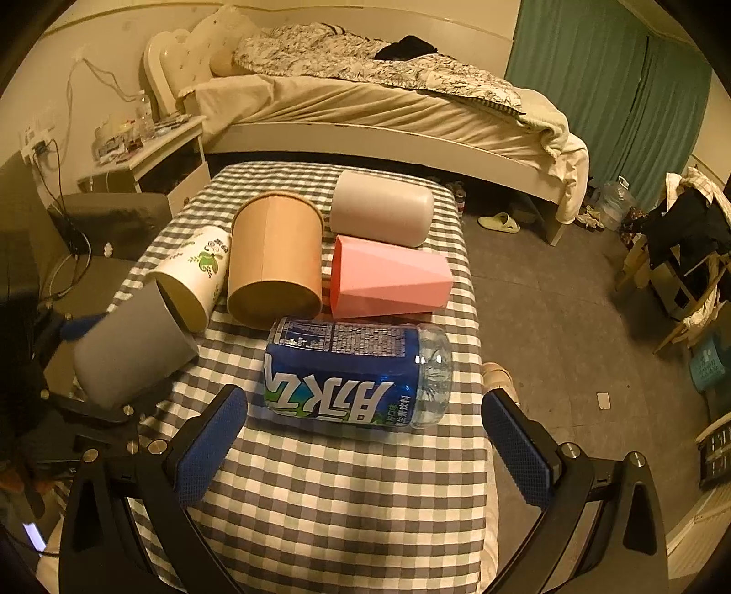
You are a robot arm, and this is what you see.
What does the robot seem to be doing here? It seems to be picking up or sorting cups and other containers lying on a checkered cloth.
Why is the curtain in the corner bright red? The curtain isn't red; it's a muted green.
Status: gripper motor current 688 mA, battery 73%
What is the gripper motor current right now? 688 mA
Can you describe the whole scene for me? Several containers lie on their sides on a checkered cloth in a bedroom, with dark gripper jaws in the foreground. Behind them are a bed with a patterned cover, a small bedside table on the left and a green curtain on the right. Clothes are draped over a piece of furniture on the right side of the room.
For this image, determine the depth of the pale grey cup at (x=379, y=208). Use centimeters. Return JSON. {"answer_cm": 26.5}
